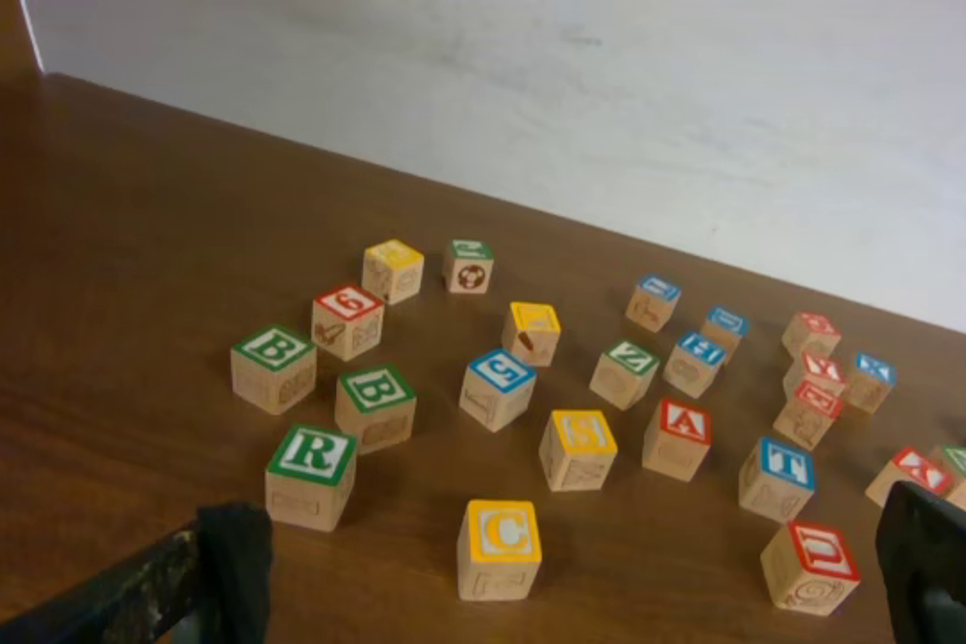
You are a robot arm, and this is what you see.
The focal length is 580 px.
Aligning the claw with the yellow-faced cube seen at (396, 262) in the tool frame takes 11cm left and 7cm down.
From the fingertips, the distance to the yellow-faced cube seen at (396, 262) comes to 33cm.
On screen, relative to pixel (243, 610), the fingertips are higher.
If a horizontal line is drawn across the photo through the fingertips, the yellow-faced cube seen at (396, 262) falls above it.
